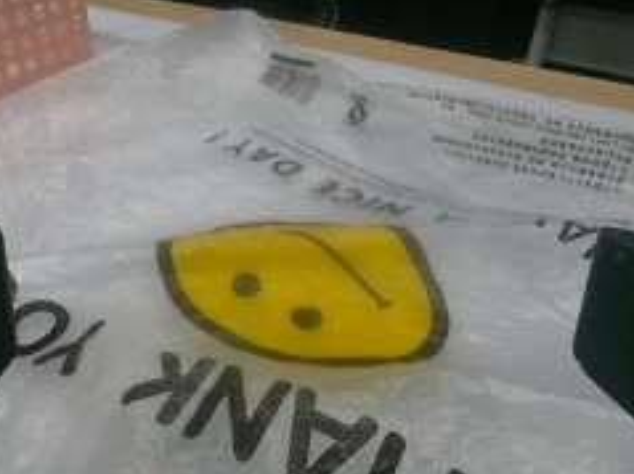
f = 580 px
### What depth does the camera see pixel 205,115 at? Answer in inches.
I'd estimate 14 in.

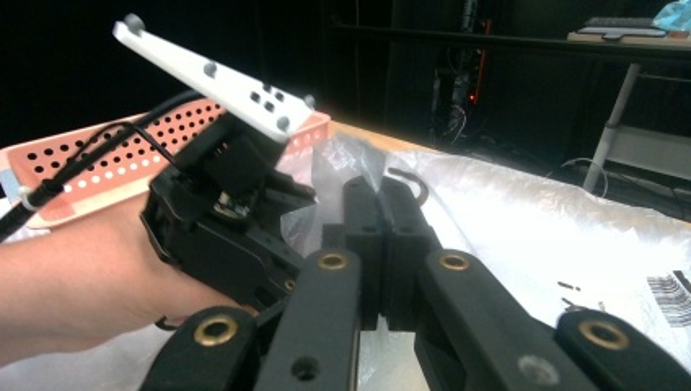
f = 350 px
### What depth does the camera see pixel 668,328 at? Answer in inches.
I'd estimate 9 in.

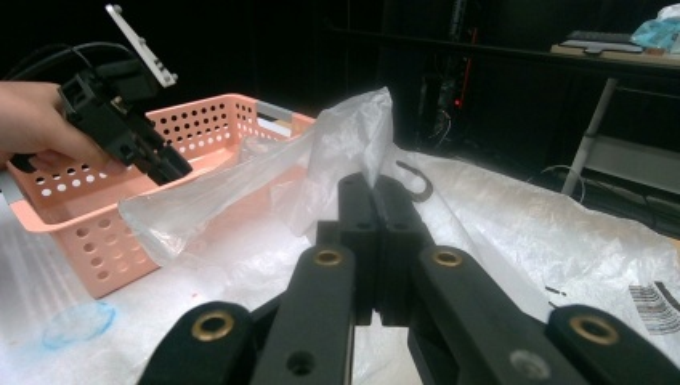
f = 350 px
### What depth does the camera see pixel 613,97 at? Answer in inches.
I'd estimate 51 in.

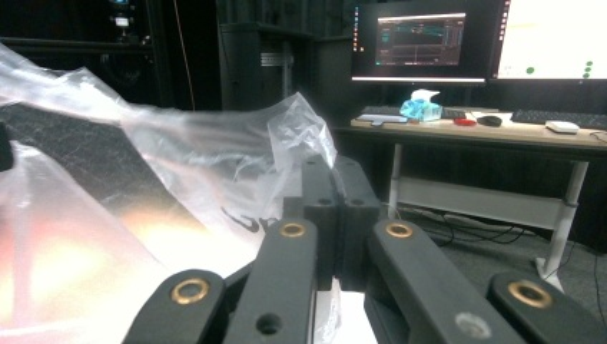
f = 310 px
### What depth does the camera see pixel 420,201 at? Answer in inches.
I'd estimate 63 in.

